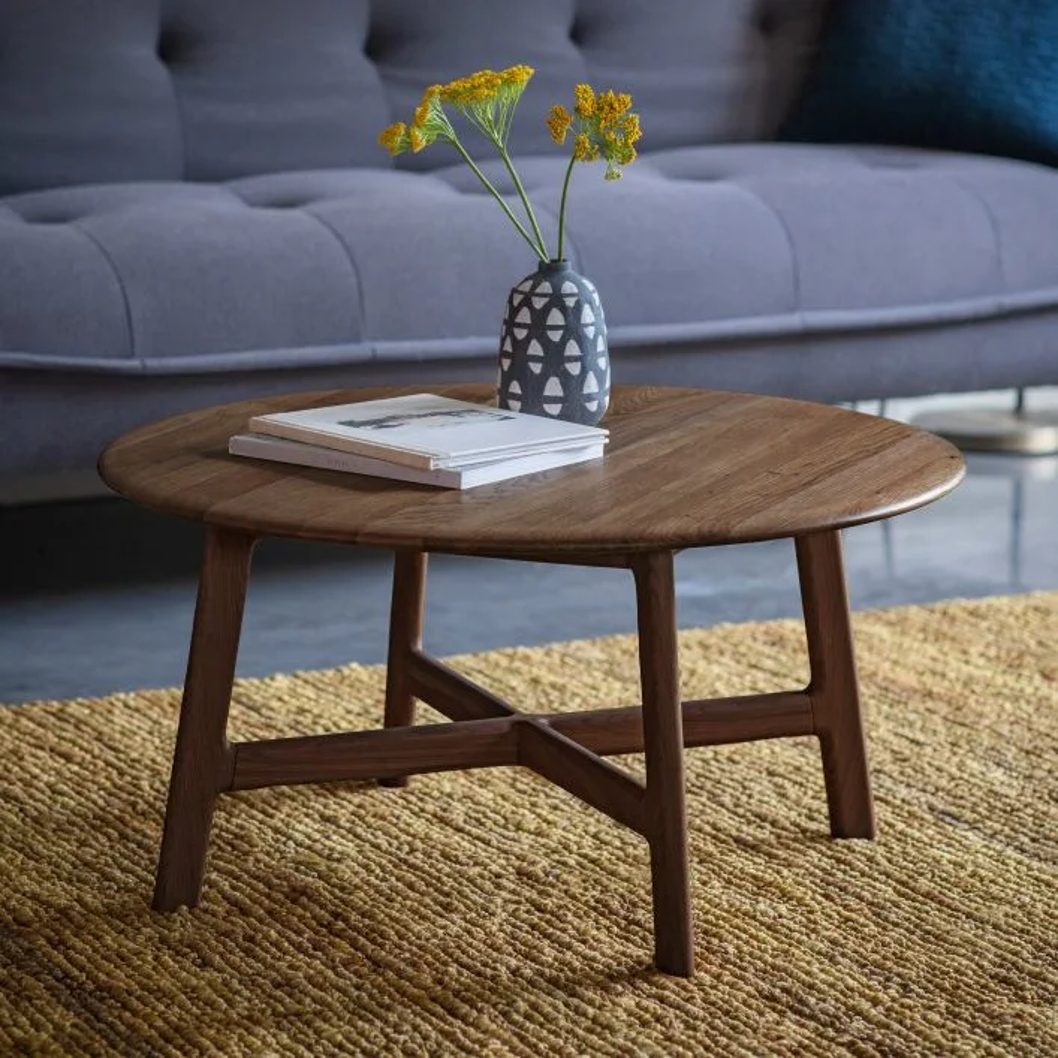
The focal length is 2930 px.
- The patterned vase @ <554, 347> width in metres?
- About 0.1 metres, judging by the image.
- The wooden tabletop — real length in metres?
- It comes to about 0.7 metres.
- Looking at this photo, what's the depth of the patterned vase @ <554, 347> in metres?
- It's roughly 2.8 metres from the lens.
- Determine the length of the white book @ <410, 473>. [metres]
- That's around 0.3 metres.
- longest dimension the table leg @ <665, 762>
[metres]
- Around 0.4 metres long.
